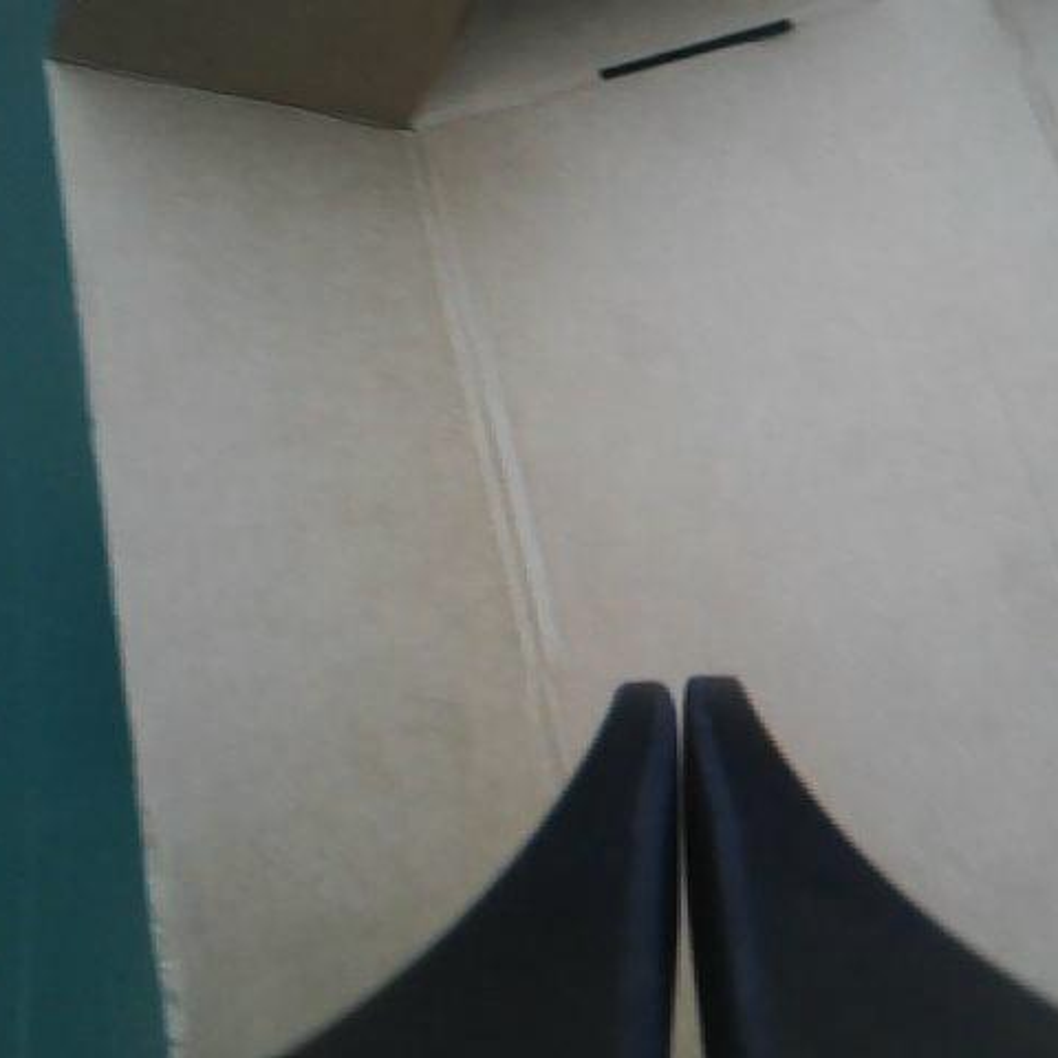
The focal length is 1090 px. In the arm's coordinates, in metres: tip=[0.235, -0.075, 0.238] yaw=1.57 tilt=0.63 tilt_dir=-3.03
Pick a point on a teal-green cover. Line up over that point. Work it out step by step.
Teal-green cover: pixel (62, 942)
Going straight down, the gripper lands at: (732, 761)
Offset right in the image ≈ -0.175 m
Offset up in the image ≈ -0.040 m
Image right, in the arm's axes = (cos(yaw), sin(yaw)) = (cos(1.57), sin(1.57)) = (0.001, 1.000)
Image up, in the arm's axes = (-sin(yaw), cos(yaw)) = (-1.000, 0.001)
Move = offset right * image right + offset up * image up = -0.175 * (0.001, 1.000) + (-0.040) * (-1.000, 0.001) = (0.040, -0.175) m
Target = tip + move = (0.235, -0.075) + (0.040, -0.175) = (0.275, -0.250) m
Distance to move = sqrt(0.040^2 + (-0.175)^2) = 0.180 m
Lined up before moving (within 0.02 m)? 0.180 >= 0.02, so no
